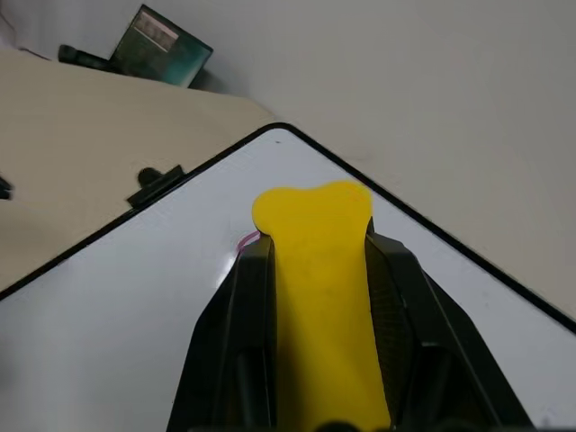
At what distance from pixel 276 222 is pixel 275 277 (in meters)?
0.017

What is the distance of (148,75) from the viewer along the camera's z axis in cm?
83.4

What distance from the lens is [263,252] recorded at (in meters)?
0.088

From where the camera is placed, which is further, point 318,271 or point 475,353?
point 318,271

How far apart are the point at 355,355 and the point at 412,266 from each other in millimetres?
27

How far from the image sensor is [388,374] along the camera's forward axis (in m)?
0.075

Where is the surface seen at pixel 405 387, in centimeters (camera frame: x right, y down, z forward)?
(2.3, 3.2, 6.6)

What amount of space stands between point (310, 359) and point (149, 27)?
0.926 metres

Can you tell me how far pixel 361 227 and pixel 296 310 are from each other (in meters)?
0.030

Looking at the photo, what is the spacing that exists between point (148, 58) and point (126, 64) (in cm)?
6.1

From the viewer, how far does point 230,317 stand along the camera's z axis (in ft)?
0.215

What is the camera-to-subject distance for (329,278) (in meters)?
0.096

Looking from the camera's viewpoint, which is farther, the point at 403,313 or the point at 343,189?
the point at 343,189

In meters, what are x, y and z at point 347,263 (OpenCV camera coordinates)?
(0.018, 0.013, 0.098)

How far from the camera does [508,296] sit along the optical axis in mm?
124

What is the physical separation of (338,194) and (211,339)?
6.1 centimetres

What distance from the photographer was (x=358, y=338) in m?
0.088

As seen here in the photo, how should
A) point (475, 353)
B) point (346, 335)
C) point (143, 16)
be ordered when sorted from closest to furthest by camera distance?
point (475, 353), point (346, 335), point (143, 16)

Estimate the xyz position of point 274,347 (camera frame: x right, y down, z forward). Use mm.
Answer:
(-2, 26, 69)

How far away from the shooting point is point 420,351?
62 mm

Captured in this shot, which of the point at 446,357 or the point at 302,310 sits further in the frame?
the point at 302,310

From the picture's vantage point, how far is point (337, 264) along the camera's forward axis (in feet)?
0.322

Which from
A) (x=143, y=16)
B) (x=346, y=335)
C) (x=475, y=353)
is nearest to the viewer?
(x=475, y=353)
